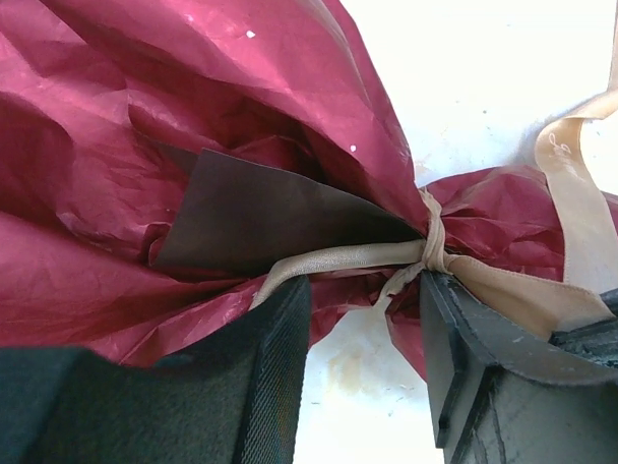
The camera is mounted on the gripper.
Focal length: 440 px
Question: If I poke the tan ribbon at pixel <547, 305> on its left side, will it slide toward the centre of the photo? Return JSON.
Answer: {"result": "no"}

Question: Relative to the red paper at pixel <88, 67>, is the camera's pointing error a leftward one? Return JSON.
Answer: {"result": "no"}

